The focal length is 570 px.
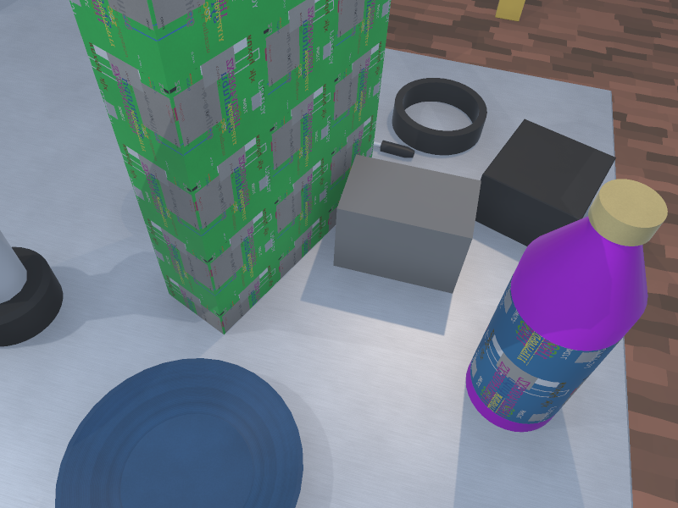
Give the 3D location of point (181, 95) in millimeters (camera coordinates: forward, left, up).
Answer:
(264, 72, 73)

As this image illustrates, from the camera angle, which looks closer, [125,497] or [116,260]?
[125,497]

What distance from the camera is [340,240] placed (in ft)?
1.461

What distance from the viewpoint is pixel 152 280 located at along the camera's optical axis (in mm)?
456

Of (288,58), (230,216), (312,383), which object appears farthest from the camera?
(312,383)

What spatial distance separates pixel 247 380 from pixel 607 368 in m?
0.263

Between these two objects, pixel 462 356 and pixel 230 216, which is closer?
pixel 230 216

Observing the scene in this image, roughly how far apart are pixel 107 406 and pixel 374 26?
30.2 centimetres

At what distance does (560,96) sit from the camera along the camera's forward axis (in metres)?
0.627

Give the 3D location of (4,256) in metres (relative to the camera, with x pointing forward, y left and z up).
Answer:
(0.380, 0.221, -0.001)

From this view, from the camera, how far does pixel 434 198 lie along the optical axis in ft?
1.404

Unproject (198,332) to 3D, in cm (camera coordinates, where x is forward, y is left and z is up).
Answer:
(42.9, 10.5, -5.9)

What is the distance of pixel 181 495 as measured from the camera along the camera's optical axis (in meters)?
0.354

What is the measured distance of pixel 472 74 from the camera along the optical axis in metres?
0.644

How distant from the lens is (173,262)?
15.59 inches

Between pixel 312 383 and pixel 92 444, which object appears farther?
pixel 312 383

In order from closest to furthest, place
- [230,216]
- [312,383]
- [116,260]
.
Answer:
[230,216], [312,383], [116,260]

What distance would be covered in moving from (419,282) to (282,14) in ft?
0.786

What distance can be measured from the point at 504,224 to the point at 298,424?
0.796 feet

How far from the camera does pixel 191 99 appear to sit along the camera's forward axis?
27.1 cm

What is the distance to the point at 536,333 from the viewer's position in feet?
1.005

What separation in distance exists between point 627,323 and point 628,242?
0.167ft

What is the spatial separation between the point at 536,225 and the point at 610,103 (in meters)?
0.245
